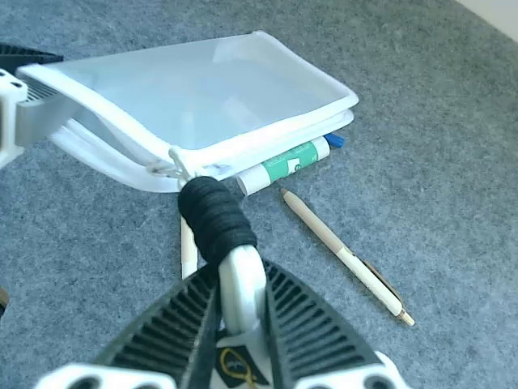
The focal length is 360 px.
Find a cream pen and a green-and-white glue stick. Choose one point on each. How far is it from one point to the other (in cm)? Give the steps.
Cream pen: pixel (344, 255), depth ≈ 29.3 cm
Green-and-white glue stick: pixel (290, 166), depth ≈ 30.4 cm
Gap in the image plane ≈ 8.4 cm
Depth gap = 30.4 - 29.3 = 1.1 cm
Straight-line distance = sqrt(gap in the image plane^2 + depth gap^2) = sqrt(8.4^2 + 1.1^2) = 8.5 cm
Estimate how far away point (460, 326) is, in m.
0.296
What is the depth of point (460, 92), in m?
0.382
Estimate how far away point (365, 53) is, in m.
0.382
